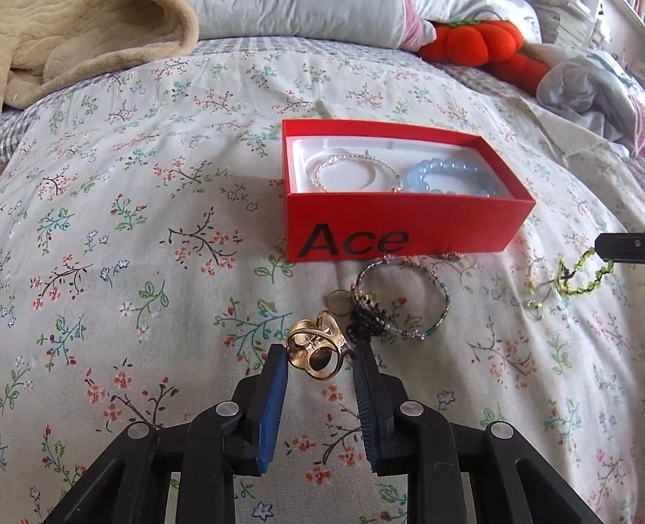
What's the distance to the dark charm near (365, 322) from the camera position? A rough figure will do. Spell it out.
Seventeen centimetres.
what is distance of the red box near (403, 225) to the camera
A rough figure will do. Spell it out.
Eighteen centimetres.
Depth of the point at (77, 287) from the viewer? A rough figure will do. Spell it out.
Fifteen centimetres.
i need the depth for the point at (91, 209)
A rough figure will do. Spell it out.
Twenty centimetres.
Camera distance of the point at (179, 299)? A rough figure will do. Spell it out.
Seventeen centimetres.
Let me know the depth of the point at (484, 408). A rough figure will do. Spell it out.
Thirteen centimetres.
